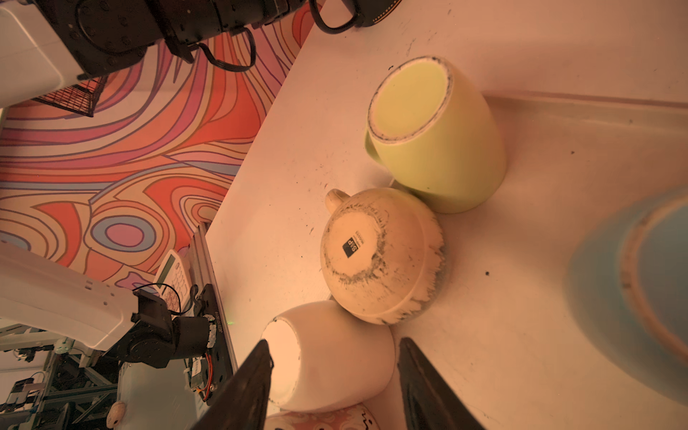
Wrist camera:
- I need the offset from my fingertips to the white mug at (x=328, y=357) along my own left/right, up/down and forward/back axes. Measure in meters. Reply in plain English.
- The move that takes the tool tip to the white mug at (x=328, y=357), in its own frame, is 0.000 m right, 0.072 m down and 0.047 m forward.
